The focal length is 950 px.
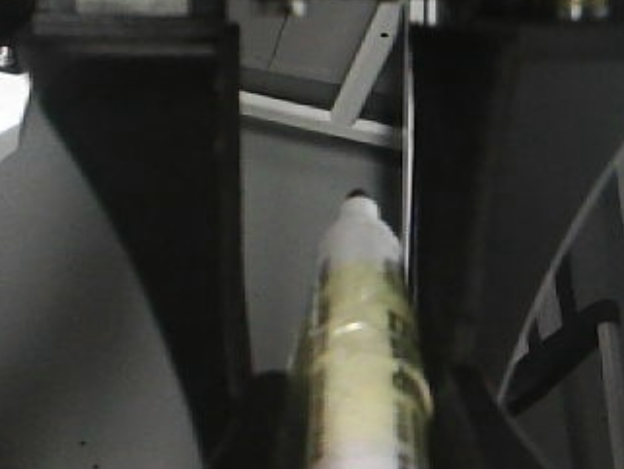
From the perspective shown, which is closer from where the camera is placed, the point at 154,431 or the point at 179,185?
the point at 179,185

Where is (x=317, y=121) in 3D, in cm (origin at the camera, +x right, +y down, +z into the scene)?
(0.9, -16.8, 140.8)

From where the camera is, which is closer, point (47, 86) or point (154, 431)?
point (47, 86)

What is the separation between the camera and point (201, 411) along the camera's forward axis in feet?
0.41

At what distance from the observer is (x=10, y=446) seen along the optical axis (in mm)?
1218

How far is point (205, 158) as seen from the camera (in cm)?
10.7

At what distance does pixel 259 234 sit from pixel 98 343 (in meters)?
0.27

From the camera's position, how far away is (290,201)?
1.43 m

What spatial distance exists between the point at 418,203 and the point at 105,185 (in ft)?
0.14

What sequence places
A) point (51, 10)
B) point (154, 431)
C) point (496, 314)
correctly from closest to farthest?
point (51, 10) < point (496, 314) < point (154, 431)

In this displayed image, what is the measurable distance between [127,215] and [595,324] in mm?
428

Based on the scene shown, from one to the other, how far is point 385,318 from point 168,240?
3.2cm

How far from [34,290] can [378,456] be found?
1289 millimetres

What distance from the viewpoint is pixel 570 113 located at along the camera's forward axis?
109 millimetres

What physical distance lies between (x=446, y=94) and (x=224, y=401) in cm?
4.8

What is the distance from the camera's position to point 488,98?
0.11m

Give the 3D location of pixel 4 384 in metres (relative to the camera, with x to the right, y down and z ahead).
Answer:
(-0.389, 0.189, 1.256)

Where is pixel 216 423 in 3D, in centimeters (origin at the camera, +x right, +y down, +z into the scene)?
(-1.2, 2.4, 12.4)

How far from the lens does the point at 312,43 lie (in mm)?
1286

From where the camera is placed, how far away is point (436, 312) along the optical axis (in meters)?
0.13

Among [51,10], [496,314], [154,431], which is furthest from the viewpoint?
[154,431]

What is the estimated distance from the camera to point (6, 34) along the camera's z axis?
44.0 cm
